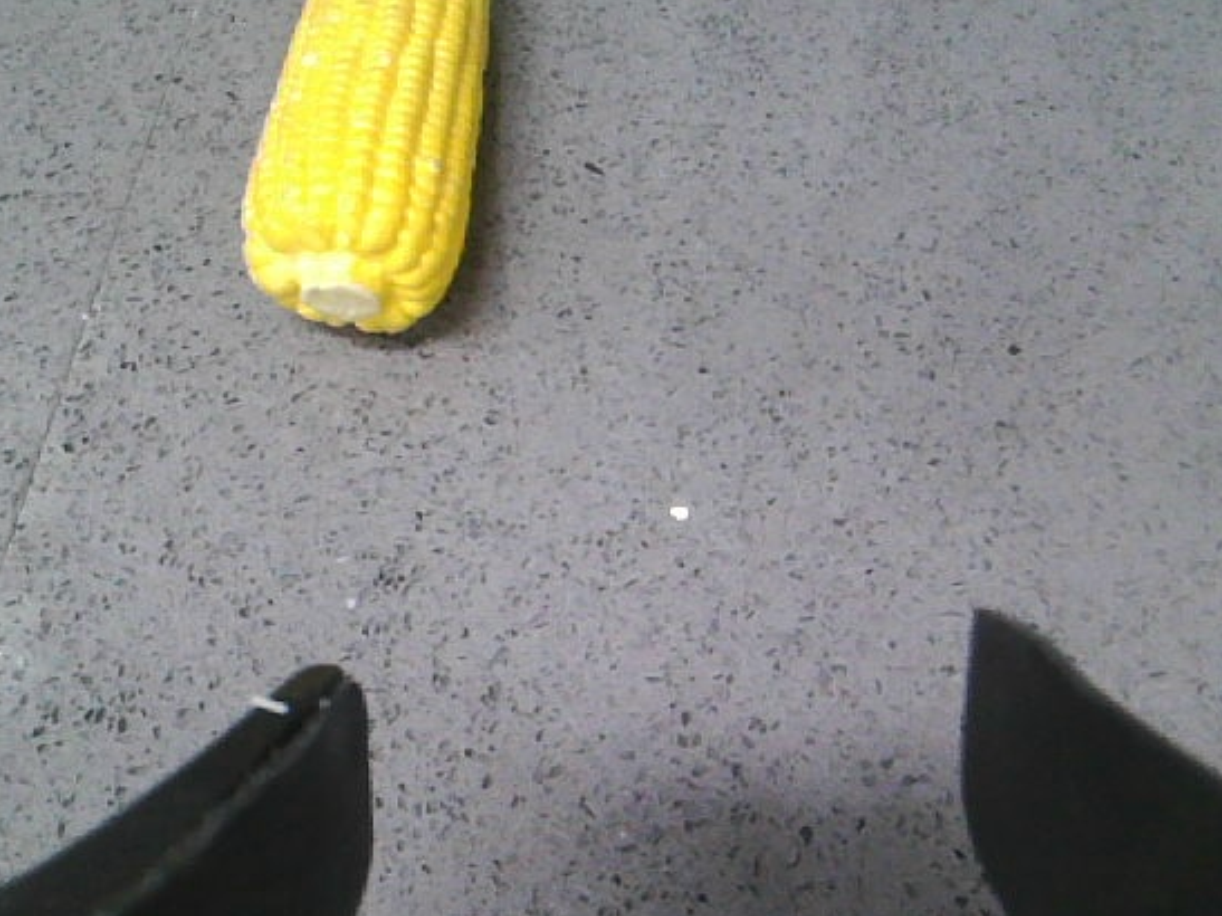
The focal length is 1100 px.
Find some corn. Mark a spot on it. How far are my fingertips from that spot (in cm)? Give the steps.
Where the fingertips would meet: pixel (680, 738), depth ≈ 11.7 cm
Corn: pixel (358, 184), depth ≈ 24.7 cm
Forward = object depth − fingertip depth = 24.7 − 11.7 = 13.0 cm
Right of the fingertips ≈ -6.9 cm
Down from the fingertips ≈ -8.8 cm
Total distance = √(forward² + right² + down²) = √(13.0² + (-6.9)² + (-8.8)²) = 17.1 cm
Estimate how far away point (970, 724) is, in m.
0.118
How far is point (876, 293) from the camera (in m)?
0.296
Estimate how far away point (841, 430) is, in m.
0.273
